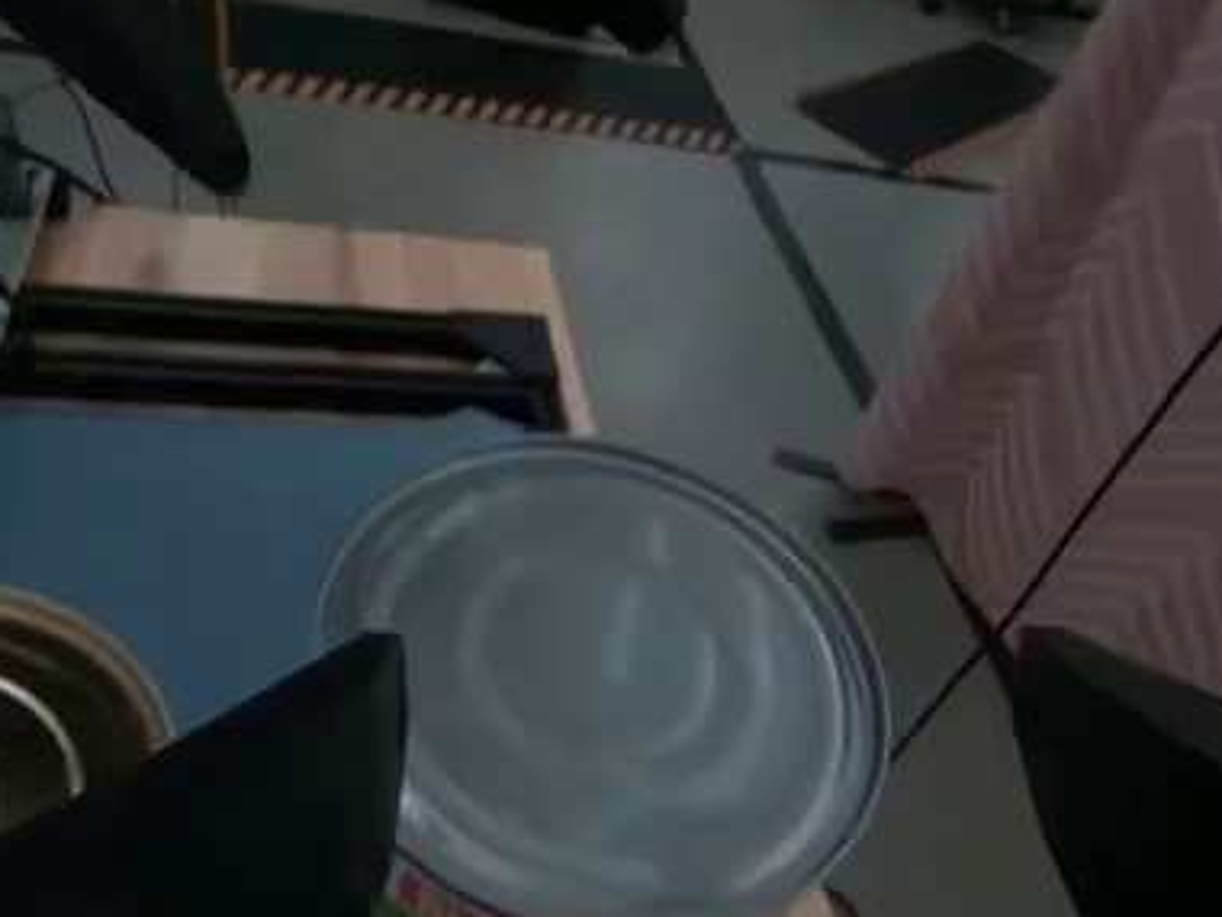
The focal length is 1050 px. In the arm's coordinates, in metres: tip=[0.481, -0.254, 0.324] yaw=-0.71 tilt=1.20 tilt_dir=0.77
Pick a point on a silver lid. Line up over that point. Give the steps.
Silver lid: pixel (647, 703)
Where the gripper would land: (631, 831)
Gap right in the image ≈ 0.002 m
Gap up in the image ≈ 0.019 m
Image right, in the arm's axes = (cos(yaw), sin(yaw)) = (cos(-0.71), sin(-0.71)) = (0.758, -0.652)
Image up, in the arm's axes = (-sin(yaw), cos(yaw)) = (0.652, 0.758)
Move = gap right × image right + gap up × image up = 0.002 × (0.758, -0.652) + 0.019 × (0.652, 0.758) = (0.014, 0.013) m
New position = tip + move = (0.481, -0.254) + (0.014, 0.013) = (0.495, -0.241) m
Distance to move = √(0.014² + 0.013²) = 0.019 m
Lined up to begin with (within 0.02 m)? 0.019 < 0.02, so yes
